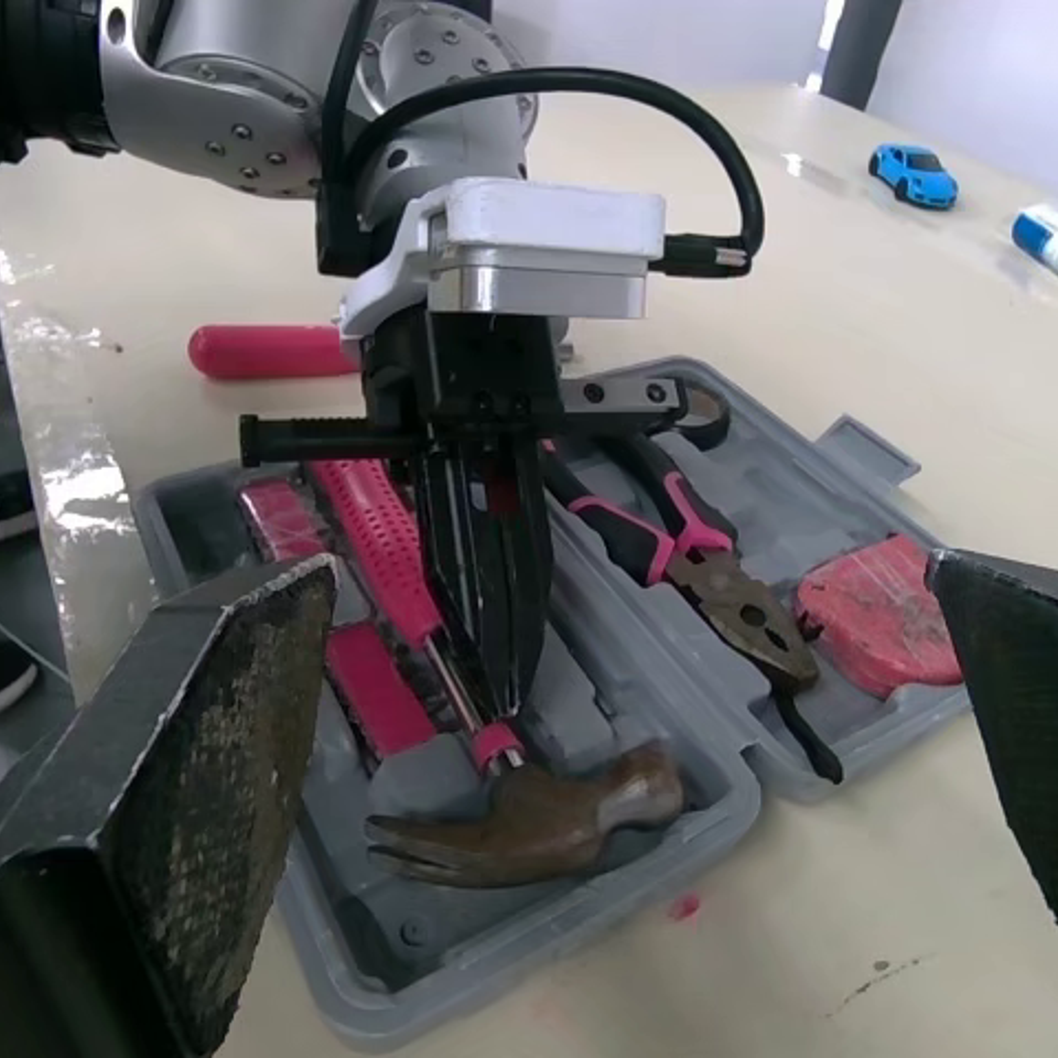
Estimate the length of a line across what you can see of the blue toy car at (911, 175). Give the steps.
Physical size ≈ 6.8 cm
Edge pixels: (872, 171), (955, 181)
Size in the image = √((955 - 872)² + (181 - 171)²) = 84 px
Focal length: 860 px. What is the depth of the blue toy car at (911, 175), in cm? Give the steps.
Distance from the camera = focal length × physical size / size in the image = 860 × 6.8 / 84 = 69.6 cm
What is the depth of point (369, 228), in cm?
24.2
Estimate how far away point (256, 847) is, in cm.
7.6
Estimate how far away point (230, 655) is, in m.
0.072
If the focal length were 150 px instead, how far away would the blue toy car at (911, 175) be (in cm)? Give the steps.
Distance from the camera = focal length × physical size / size in the image = 150 × 6.8 / 84 = 12.1 cm
